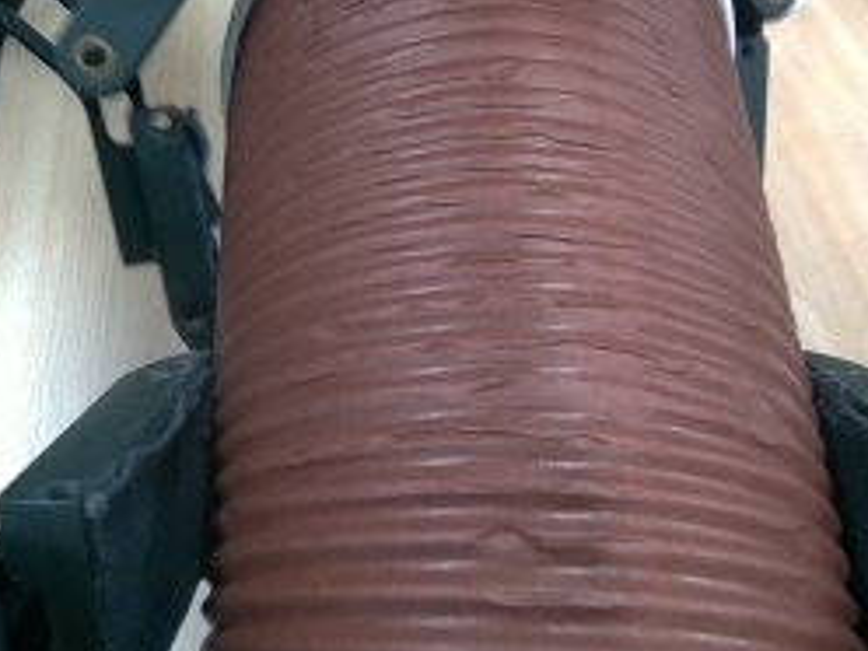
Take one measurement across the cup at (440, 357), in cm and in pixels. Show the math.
Real size ≈ 6.2 cm
Edges: (218, 357), (799, 357)
Size in pixels = 799 − 218 = 581 px
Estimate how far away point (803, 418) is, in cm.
7.7
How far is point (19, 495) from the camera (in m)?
0.063
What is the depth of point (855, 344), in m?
0.217
